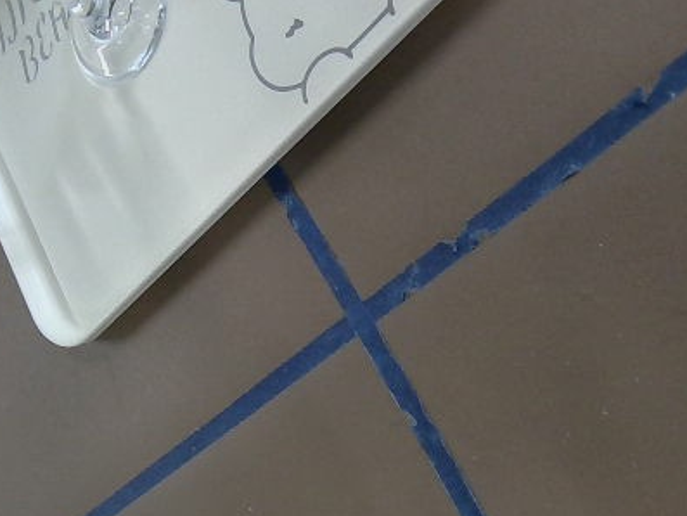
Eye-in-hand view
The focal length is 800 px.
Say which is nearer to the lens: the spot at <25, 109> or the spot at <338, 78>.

spot at <338, 78>

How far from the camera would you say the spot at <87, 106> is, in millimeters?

415

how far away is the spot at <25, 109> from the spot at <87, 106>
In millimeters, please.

53

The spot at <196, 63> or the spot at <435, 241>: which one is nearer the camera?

spot at <435, 241>

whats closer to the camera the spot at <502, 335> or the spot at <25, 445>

spot at <502, 335>

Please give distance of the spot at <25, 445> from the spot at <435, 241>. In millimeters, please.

284

